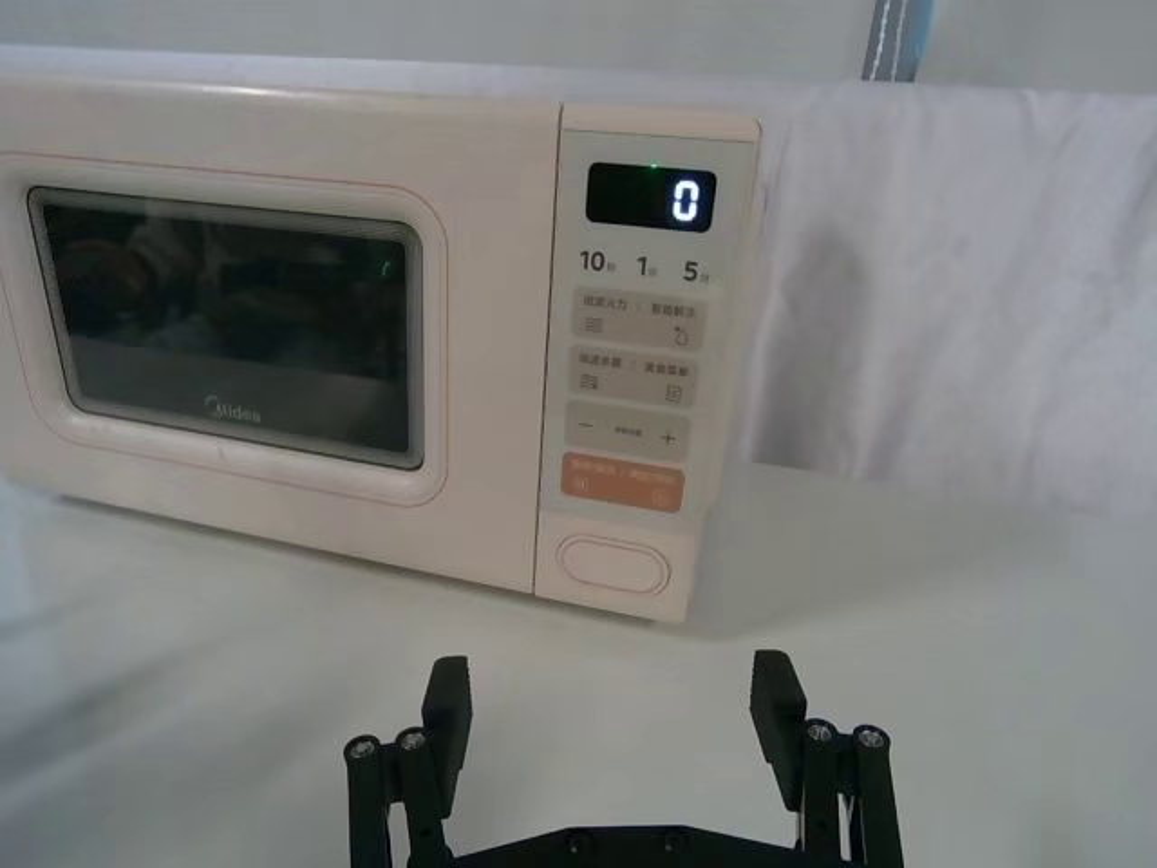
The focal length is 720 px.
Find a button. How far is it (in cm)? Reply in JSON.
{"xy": [633, 568], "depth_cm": 35.7}
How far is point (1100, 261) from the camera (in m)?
0.561
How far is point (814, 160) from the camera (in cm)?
58.1
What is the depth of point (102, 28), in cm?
93.1
